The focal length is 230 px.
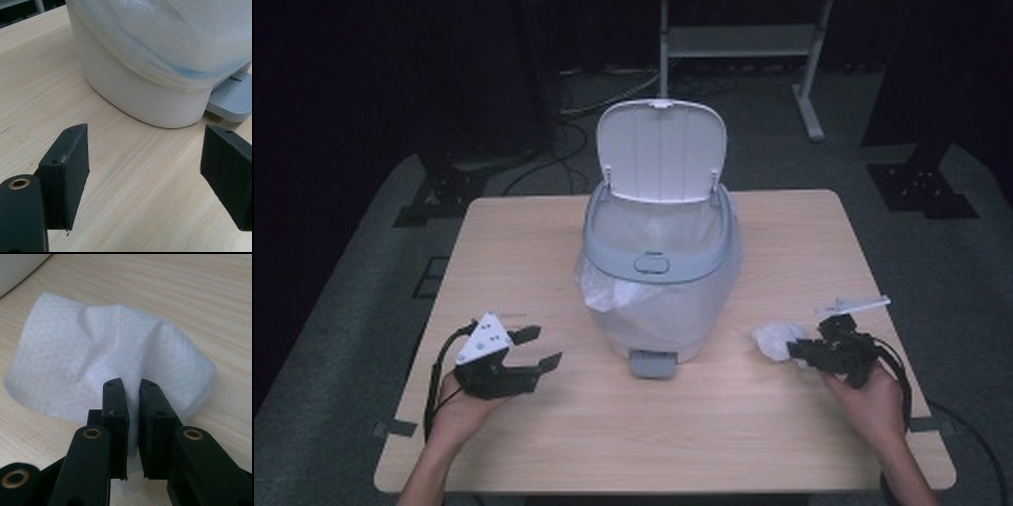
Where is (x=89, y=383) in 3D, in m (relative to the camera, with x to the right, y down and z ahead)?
(-0.018, 0.002, 0.109)

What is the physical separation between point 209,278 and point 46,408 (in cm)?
13.9

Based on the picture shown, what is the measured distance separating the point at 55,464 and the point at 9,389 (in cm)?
7.8

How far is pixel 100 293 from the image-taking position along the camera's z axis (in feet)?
0.541

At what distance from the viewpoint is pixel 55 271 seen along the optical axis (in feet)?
0.585

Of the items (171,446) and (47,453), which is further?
(47,453)

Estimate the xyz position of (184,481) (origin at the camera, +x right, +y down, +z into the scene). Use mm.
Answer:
(17, 29, 68)

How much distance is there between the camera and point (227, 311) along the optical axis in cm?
15.1

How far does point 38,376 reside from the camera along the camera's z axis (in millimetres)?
113

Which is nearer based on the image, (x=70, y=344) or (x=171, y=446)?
(x=171, y=446)

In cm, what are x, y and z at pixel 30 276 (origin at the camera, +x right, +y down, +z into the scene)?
(-7.7, -8.4, 17.8)

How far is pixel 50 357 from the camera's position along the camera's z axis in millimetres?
113

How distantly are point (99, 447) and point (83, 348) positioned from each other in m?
0.065

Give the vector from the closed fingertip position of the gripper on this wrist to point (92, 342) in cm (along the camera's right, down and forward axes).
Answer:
(-1.6, -2.6, 0.5)

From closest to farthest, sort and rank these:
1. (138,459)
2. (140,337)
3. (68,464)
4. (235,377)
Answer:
(68,464) → (138,459) → (140,337) → (235,377)

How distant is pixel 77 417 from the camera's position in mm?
107

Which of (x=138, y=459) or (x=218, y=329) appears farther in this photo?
(x=218, y=329)

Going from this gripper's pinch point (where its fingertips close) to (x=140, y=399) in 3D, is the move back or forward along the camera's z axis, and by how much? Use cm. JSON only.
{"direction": "back", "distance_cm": 2.3}

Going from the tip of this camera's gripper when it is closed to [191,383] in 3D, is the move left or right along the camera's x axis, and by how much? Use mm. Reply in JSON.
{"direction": "right", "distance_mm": 30}

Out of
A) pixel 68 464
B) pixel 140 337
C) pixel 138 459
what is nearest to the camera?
pixel 68 464

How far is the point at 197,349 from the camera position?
114 mm

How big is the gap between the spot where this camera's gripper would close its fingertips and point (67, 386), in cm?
2.8

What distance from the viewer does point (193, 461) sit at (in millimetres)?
58

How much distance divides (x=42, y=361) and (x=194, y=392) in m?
0.074

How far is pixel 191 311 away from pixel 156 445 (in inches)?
4.25

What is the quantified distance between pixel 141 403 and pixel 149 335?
0.038 meters

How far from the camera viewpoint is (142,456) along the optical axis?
82mm
